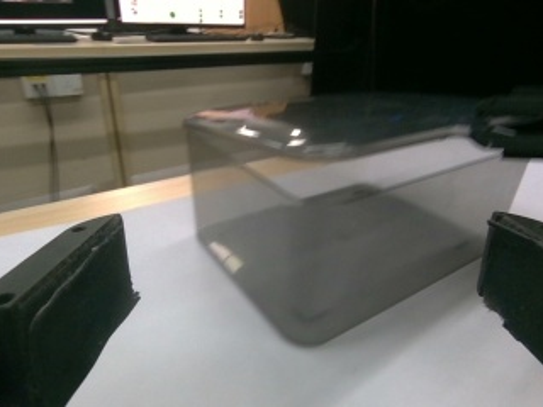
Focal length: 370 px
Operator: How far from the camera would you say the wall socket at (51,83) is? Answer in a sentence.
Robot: It's 116.3 cm away.
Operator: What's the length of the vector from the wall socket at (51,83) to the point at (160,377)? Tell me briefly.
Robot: About 125.4 cm, straight-line.
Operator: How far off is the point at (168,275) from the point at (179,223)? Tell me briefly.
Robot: Somewhere around 7.7 cm.
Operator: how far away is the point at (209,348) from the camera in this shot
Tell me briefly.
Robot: 21.7 cm or so.
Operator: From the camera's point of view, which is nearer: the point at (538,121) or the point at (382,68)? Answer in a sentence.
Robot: The nearer one is the point at (538,121).
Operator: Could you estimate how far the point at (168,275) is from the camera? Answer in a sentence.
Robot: The camera is 27.5 cm from the point at (168,275).
